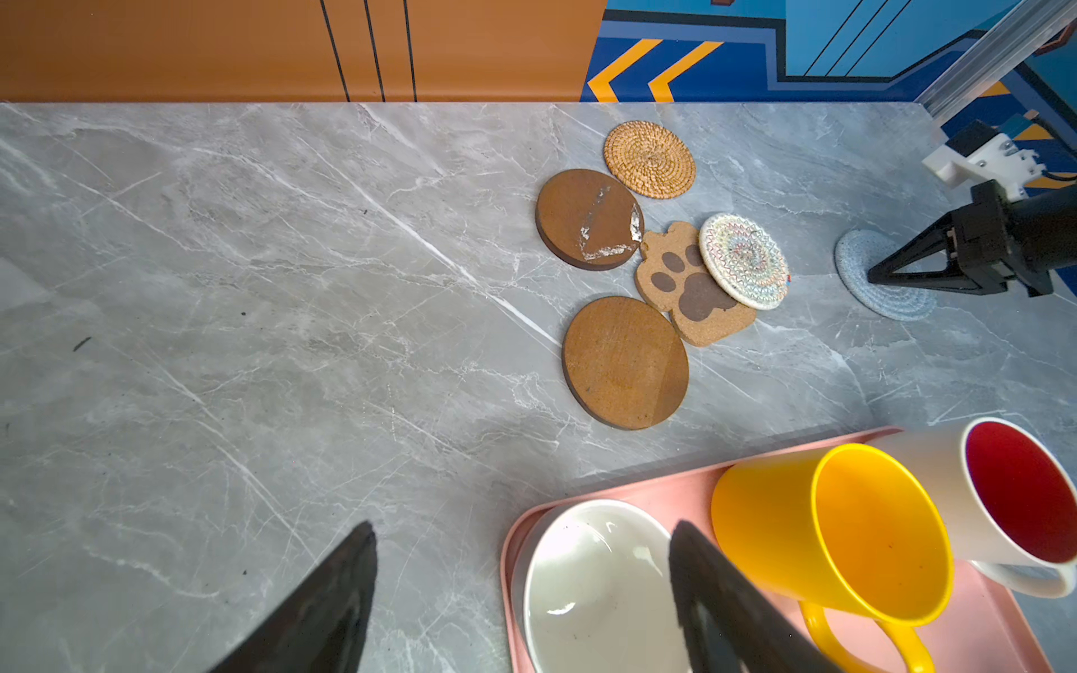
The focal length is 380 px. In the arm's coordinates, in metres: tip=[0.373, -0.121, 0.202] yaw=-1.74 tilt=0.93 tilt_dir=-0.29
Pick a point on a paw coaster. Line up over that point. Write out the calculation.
Paw coaster: pixel (687, 291)
Spot straight below the gripper: (479, 537)
Gap right in the picture ≈ 0.189 m
Gap up in the picture ≈ 0.192 m
Picture right, in the arm's axes = (cos(yaw), sin(yaw)) = (cos(-1.74), sin(-1.74)) = (-0.168, -0.986)
Picture up, in the arm's axes = (-sin(yaw), cos(yaw)) = (0.986, -0.168)
Move = gap right * picture right + gap up * picture up = 0.189 * (-0.168, -0.986) + 0.192 * (0.986, -0.168) = (0.158, -0.219) m
New position = tip + move = (0.373, -0.121) + (0.158, -0.219) = (0.531, -0.340) m
Length of the move = sqrt(0.158^2 + (-0.219)^2) = 0.270 m
Lined up already (within 0.02 m)? 0.270 >= 0.02, so no
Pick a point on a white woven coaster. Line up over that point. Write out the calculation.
White woven coaster: pixel (743, 259)
Spot straight below the gripper: (479, 537)
Gap right in the picture ≈ 0.253 m
Gap up in the picture ≈ 0.228 m
Picture right, in the arm's axes = (cos(yaw), sin(yaw)) = (cos(-1.74), sin(-1.74)) = (-0.168, -0.986)
Picture up, in the arm's axes = (-sin(yaw), cos(yaw)) = (0.986, -0.168)
Move = gap right * picture right + gap up * picture up = 0.253 * (-0.168, -0.986) + 0.228 * (0.986, -0.168) = (0.182, -0.288) m
New position = tip + move = (0.373, -0.121) + (0.182, -0.288) = (0.555, -0.409) m
Length of the move = sqrt(0.182^2 + (-0.288)^2) = 0.341 m
Lined up already (within 0.02 m)? 0.341 >= 0.02, so no
